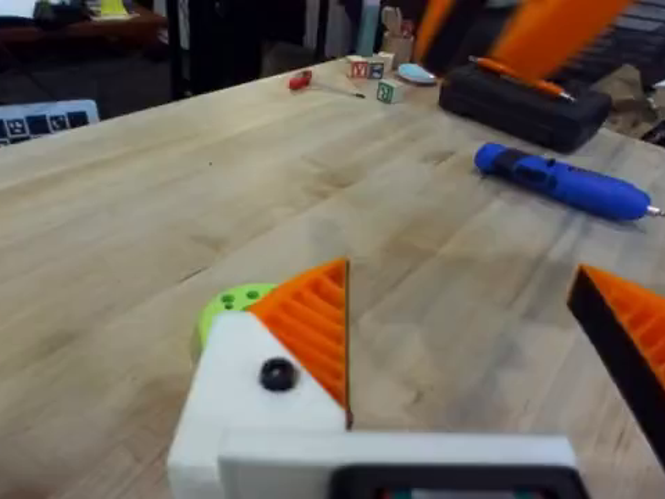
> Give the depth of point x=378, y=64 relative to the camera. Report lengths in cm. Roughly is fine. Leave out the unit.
92
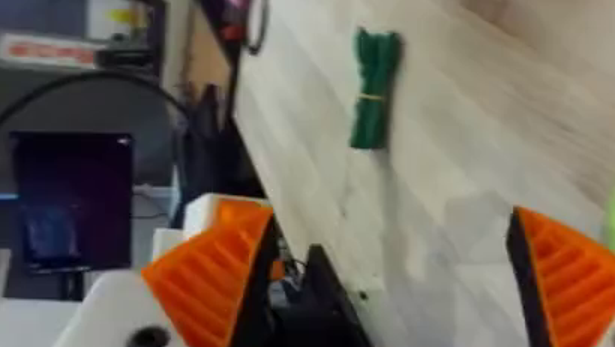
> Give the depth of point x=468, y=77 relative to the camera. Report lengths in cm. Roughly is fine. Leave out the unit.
36
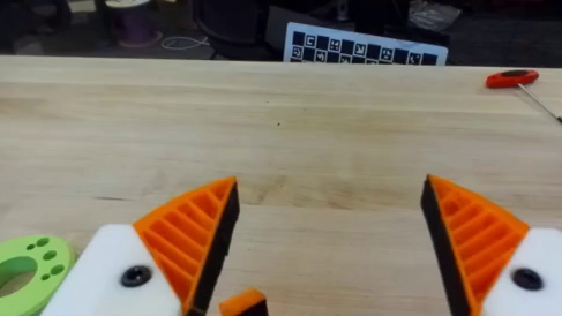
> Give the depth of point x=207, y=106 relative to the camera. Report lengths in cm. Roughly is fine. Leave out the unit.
57
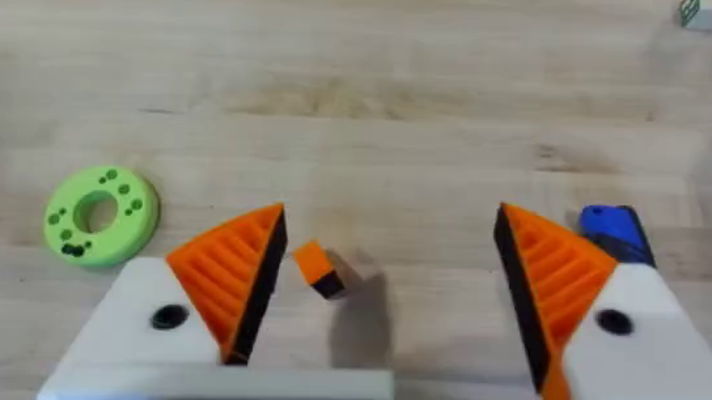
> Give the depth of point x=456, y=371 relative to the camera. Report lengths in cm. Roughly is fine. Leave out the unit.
37
